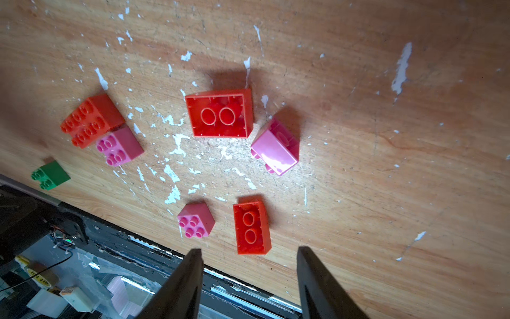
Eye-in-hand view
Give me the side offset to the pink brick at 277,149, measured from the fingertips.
Right: 1.8 cm
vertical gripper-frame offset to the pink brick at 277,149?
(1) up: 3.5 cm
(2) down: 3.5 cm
1
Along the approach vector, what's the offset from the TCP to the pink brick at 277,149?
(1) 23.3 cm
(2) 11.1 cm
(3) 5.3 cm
3
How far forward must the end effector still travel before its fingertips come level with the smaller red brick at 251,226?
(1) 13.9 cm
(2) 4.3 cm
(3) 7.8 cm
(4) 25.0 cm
3
